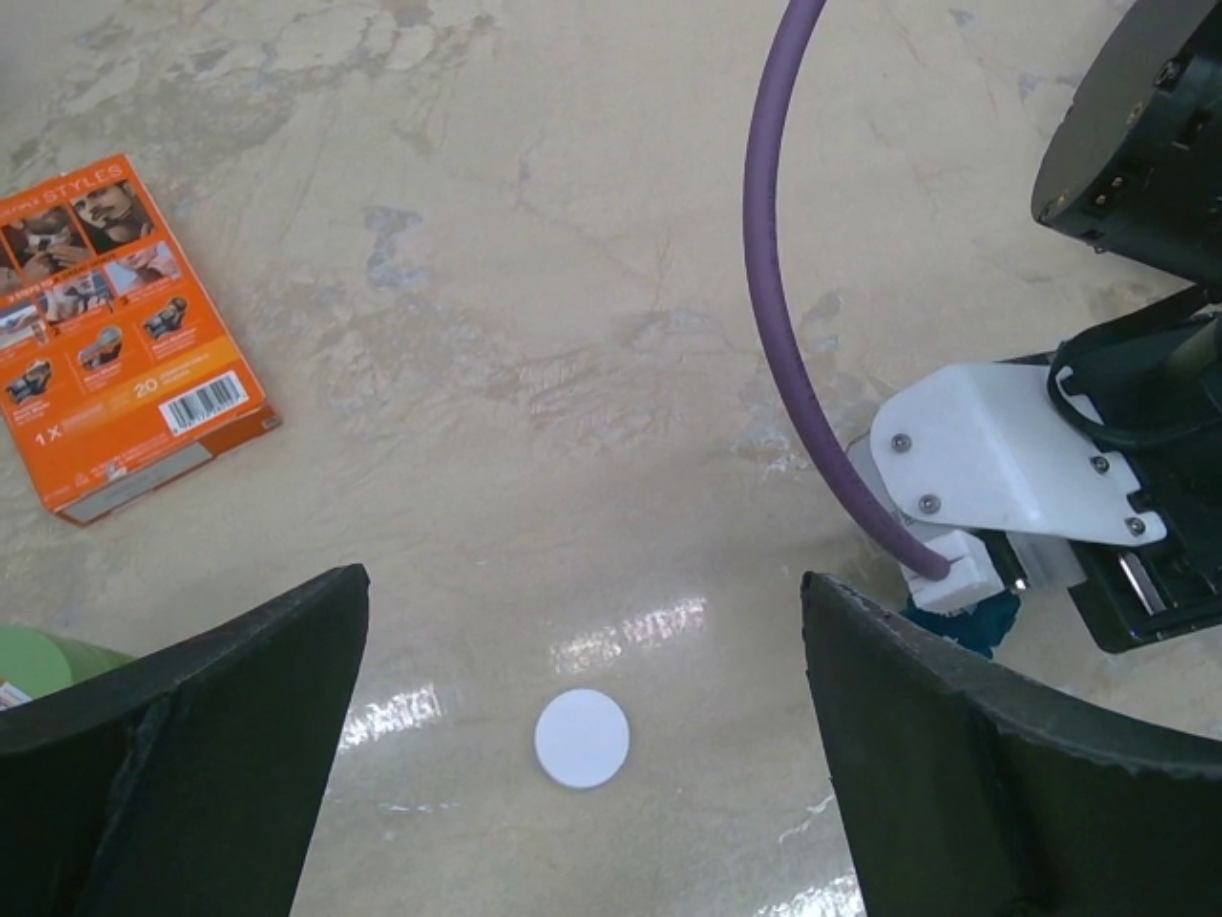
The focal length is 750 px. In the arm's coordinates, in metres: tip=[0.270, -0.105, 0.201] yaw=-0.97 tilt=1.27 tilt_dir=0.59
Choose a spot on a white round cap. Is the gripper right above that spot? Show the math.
White round cap: pixel (583, 740)
Where the gripper would land: (581, 702)
Error right in the image ≈ 0.001 m
Error up in the image ≈ -0.015 m
Image right, in the arm's axes = (cos(yaw), sin(yaw)) = (cos(-0.97), sin(-0.97)) = (0.565, -0.825)
Image up, in the arm's axes = (-sin(yaw), cos(yaw)) = (0.825, 0.565)
Move = error right · image right + error up · image up = 0.001 · (0.565, -0.825) + (-0.015) · (0.825, 0.565) = (-0.012, -0.009) m
Goal = tip + move = (0.270, -0.105) + (-0.012, -0.009) = (0.258, -0.114) m
Length of the move = √((-0.012)² + (-0.009)²) = 0.015 m
Lined up (within 0.02 m)? 0.015 < 0.02, so yes
